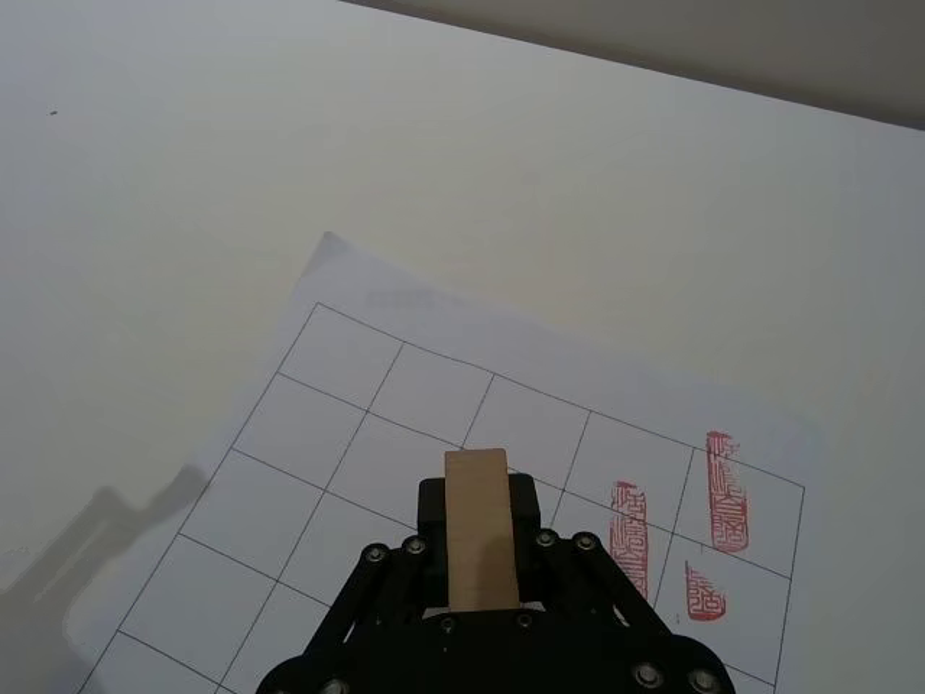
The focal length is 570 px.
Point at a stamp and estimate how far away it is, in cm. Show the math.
Pixel: (727, 492)
Opposite edges: (725, 435), (731, 552)
Span in pixels = √((731 - 725)² + (552 - 435)²) = 117 px
Actual span ≈ 4.2 cm
Depth = focal length × actual span / span in pixels = 570 × 4.2 / 117 = 20.5 cm
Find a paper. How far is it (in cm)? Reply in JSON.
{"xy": [390, 372], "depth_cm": 22.8}
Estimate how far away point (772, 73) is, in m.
0.284
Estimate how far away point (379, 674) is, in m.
0.107
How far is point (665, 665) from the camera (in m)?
0.105
